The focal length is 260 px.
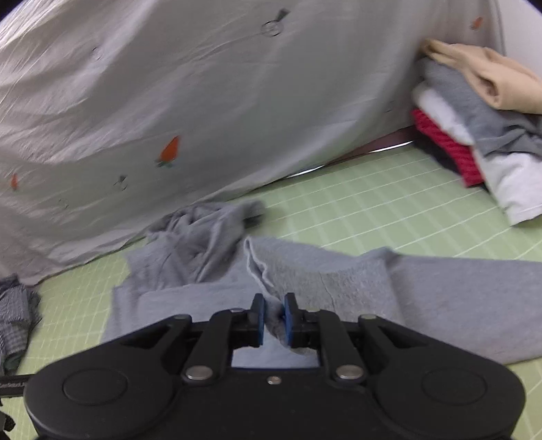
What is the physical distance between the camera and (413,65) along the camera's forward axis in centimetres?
37.5

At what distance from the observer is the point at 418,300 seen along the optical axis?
0.224 meters

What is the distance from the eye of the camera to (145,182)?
462 millimetres

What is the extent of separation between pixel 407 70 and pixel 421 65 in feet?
0.111

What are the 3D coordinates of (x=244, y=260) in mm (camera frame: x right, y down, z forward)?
(-35, 53, 336)

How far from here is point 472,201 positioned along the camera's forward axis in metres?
0.303

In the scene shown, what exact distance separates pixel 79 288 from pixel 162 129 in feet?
1.320

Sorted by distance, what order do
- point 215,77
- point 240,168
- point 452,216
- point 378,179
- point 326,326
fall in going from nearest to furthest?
point 326,326, point 452,216, point 215,77, point 378,179, point 240,168

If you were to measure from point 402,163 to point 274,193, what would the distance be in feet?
0.844

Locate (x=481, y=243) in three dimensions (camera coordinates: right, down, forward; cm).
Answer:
(26.7, 2.5, 24.4)

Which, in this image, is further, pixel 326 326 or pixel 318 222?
pixel 318 222

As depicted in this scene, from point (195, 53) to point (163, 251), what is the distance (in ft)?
1.003

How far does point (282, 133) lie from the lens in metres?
0.442

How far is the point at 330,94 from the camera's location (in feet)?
1.306

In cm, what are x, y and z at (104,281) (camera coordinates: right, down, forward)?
(-34.4, 12.1, 43.9)

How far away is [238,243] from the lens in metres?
0.360

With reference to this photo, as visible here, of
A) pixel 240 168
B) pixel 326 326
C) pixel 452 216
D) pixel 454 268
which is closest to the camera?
pixel 326 326

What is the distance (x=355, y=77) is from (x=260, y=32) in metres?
0.178

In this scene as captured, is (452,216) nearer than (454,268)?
No

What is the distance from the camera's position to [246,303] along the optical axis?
10.79 inches

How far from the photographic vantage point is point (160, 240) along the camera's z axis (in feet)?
1.208

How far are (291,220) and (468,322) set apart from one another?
29.1 cm
